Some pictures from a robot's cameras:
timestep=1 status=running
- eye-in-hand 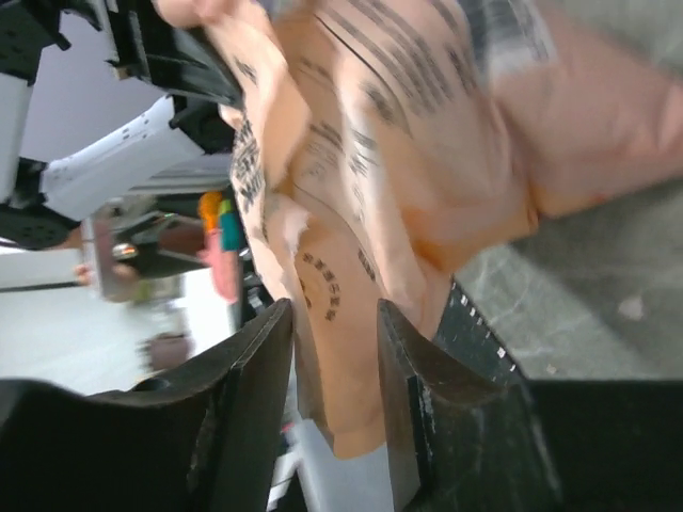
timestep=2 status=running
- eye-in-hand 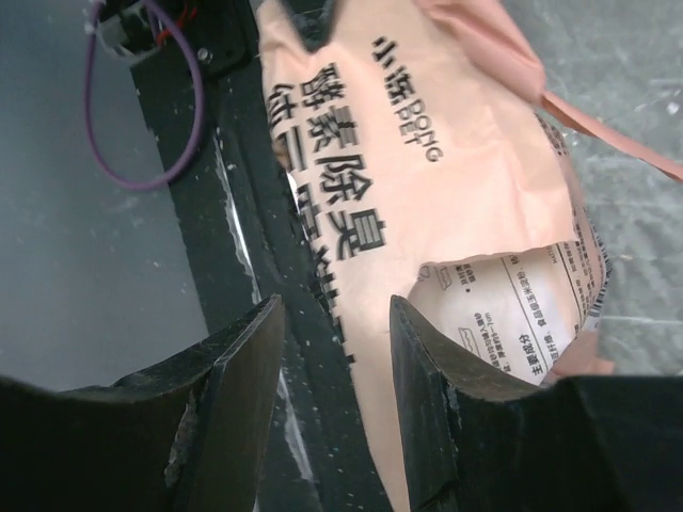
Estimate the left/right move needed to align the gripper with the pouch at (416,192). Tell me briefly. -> 34 mm right, roughly.
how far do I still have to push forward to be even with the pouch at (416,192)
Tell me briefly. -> Roughly 57 mm.
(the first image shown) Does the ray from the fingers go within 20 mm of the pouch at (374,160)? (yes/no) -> No.
